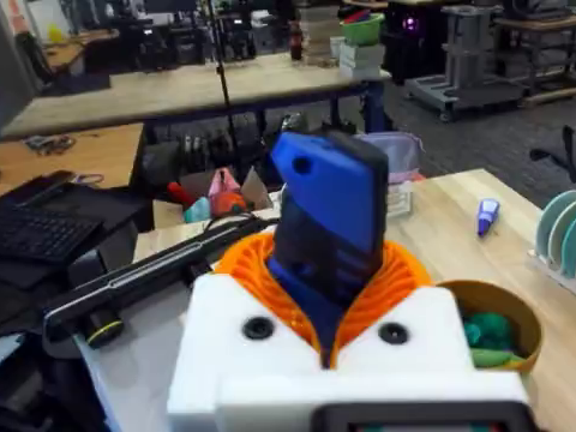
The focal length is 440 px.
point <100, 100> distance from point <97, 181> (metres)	1.037
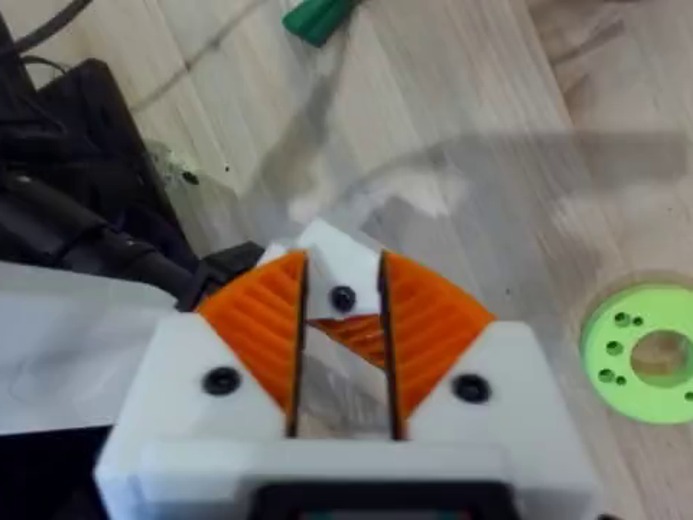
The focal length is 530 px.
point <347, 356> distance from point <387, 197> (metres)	0.124
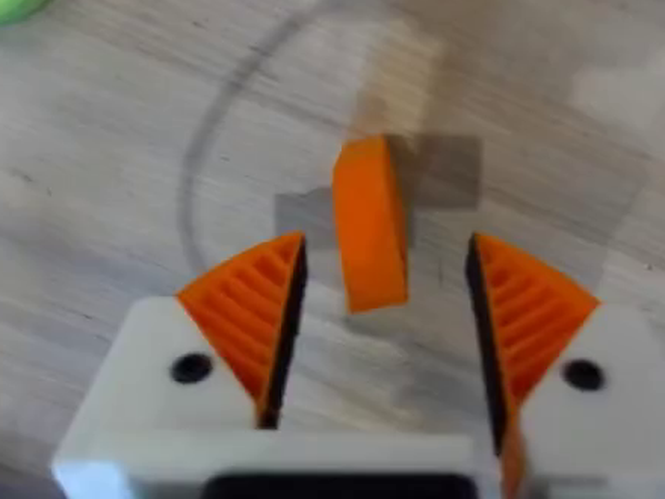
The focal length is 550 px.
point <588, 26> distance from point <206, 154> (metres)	0.176
